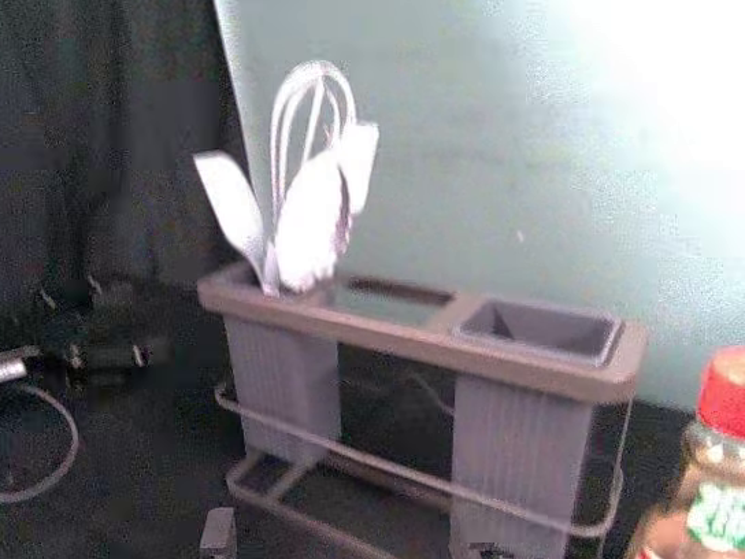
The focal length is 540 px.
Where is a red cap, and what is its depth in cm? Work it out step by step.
Location: (722, 399)
Opposite edges: (721, 350), (721, 432)
Apparent span = 432 − 350 = 82 px
Physical span ≈ 3.3 cm
Depth = focal length × physical span ÷ apparent span = 540 × 3.3 ÷ 82 = 21.7 cm
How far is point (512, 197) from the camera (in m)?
0.754
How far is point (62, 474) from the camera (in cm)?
42.5
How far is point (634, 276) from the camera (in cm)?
70.3
